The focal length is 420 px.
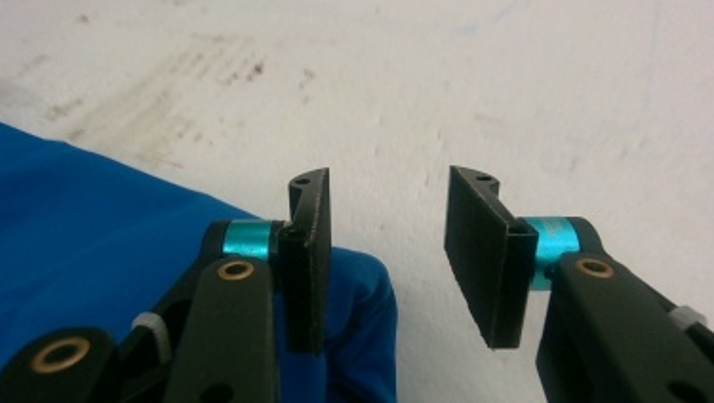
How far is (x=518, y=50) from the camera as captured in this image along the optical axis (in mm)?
212

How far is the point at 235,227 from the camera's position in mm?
89

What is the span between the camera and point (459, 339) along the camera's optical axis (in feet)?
0.425

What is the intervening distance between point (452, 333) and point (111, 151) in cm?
18.6

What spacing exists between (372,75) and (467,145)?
0.225ft

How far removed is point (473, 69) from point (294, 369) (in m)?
0.168

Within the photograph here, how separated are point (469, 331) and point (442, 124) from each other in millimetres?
95

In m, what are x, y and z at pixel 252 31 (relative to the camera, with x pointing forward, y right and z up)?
(0.260, -0.066, 0.108)

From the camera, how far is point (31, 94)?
0.829 feet

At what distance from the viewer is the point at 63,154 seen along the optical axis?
186mm

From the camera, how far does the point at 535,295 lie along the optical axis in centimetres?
12.2

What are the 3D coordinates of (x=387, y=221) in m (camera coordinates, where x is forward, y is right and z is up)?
(0.160, 0.012, -0.008)

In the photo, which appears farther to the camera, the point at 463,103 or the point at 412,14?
the point at 412,14

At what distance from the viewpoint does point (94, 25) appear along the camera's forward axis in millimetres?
297

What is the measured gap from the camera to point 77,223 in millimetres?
179

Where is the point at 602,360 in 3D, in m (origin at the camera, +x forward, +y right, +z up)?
(0.053, 0.032, -0.020)

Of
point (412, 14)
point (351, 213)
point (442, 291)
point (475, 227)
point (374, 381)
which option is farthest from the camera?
point (412, 14)

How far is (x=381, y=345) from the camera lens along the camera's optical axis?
0.125m

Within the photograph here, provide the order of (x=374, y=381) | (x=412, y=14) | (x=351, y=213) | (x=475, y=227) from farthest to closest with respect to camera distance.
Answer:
(x=412, y=14)
(x=351, y=213)
(x=374, y=381)
(x=475, y=227)

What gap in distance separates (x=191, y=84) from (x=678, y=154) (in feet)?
0.770

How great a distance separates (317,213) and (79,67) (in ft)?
0.864

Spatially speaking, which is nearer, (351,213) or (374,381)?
(374,381)

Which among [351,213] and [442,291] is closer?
[442,291]
